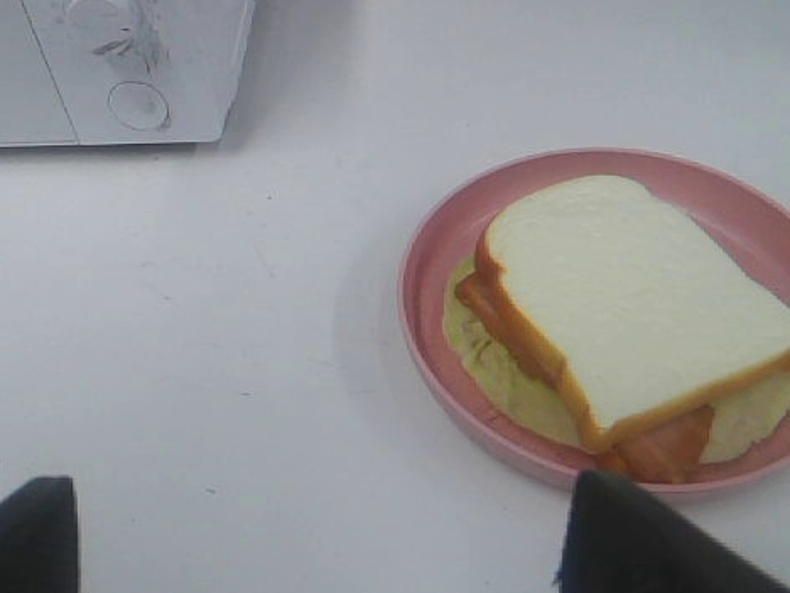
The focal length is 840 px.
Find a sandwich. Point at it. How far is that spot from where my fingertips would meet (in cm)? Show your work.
Where the fingertips would meet: pixel (322, 538), depth: about 12.0 cm
Sandwich: pixel (603, 321), depth: about 37.0 cm
Forward = object depth - fingertip depth = 37.0 - 12.0 = 25.0 cm
Right of the fingertips: about 12.3 cm
Down from the fingertips: about -3.0 cm
Straight-line distance = sqrt(forward^2 + right^2 + down^2) = sqrt(25.0^2 + 12.3^2 + (-3.0)^2) = 28.0 cm
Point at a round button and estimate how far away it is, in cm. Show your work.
Position in the image: (135, 102)
Edge pixels: (110, 105), (166, 105)
Size in the image = 166 - 110 = 56 px
Real size: about 3.4 cm
Distance from the camera = focal length * real size / size in the image = 840 * 3.4 / 56 = 51.0 cm
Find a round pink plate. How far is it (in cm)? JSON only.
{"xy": [765, 239], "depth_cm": 43.6}
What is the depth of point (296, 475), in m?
0.394
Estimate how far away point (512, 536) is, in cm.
36.7
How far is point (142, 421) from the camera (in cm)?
42.1
